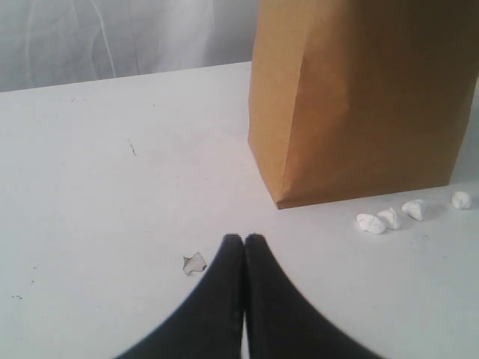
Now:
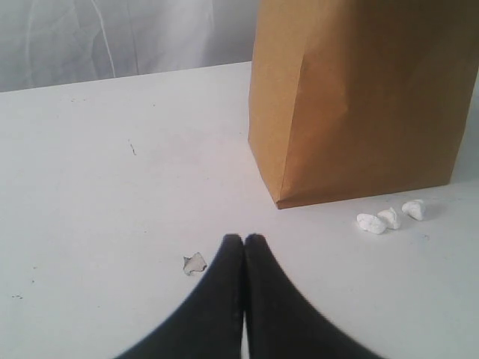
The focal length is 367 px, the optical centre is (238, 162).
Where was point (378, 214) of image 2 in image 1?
[378, 214]
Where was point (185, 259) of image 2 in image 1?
[185, 259]
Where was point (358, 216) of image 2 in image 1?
[358, 216]
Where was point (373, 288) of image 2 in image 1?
[373, 288]
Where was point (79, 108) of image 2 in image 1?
[79, 108]
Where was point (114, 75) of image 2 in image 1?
[114, 75]
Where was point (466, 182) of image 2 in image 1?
[466, 183]
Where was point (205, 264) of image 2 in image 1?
[205, 264]
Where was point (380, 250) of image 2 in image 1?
[380, 250]
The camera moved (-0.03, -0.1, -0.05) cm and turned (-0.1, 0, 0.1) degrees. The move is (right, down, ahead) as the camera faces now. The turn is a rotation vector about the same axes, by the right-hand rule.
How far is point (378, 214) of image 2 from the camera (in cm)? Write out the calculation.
Same point in image 1: (378, 214)
Lens distortion: small
With the camera's turn undone = (378, 214) rotated by (0.1, 0, -0.1) degrees = (378, 213)
Disparity in y = 213 - 214 = -1 px, too small to triangulate
Estimated depth ≈ 38.7 cm
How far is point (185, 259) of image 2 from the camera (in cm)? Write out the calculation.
Same point in image 1: (185, 259)
Lens distortion: small
With the camera's turn undone = (185, 259) rotated by (0.1, 0, -0.1) degrees = (185, 258)
Disparity in y = 258 - 259 = -1 px, too small to triangulate
Estimated depth ≈ 33.5 cm
